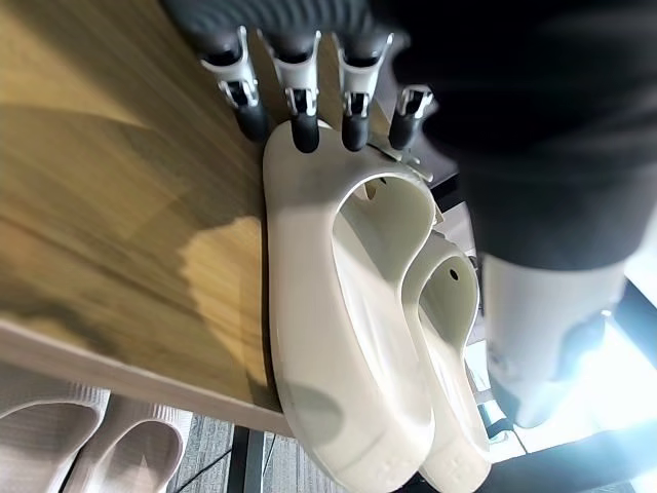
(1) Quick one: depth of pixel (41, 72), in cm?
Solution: ~8.3 centimeters
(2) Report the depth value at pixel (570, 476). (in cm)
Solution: ~16.9 centimeters
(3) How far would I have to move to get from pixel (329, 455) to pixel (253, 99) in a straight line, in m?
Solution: ~0.113 meters
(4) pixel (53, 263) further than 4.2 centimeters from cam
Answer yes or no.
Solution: yes
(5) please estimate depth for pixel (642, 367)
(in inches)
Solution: ~8.1 inches
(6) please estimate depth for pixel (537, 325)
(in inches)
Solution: ~3.0 inches
